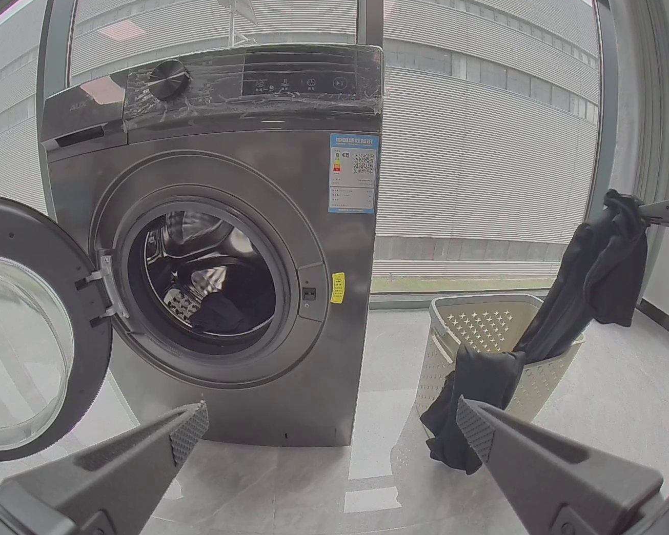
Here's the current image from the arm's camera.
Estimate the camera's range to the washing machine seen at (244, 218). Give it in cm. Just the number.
37.8
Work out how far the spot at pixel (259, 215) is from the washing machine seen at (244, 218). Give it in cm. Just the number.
2.2
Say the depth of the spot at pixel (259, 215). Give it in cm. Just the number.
37.9
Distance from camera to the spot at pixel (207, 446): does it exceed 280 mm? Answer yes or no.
yes
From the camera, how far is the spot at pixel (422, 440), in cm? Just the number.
62.8
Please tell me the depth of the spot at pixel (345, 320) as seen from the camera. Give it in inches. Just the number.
17.6
